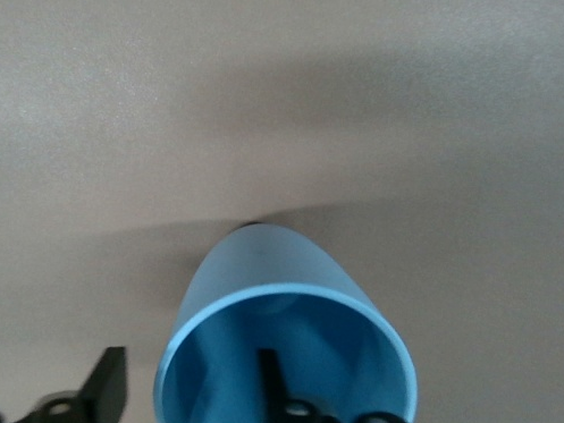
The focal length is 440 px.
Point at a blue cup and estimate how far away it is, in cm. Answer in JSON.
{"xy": [267, 288], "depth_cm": 11.4}
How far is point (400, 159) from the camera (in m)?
0.203
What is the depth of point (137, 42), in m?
0.191
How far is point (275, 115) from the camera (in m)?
0.198
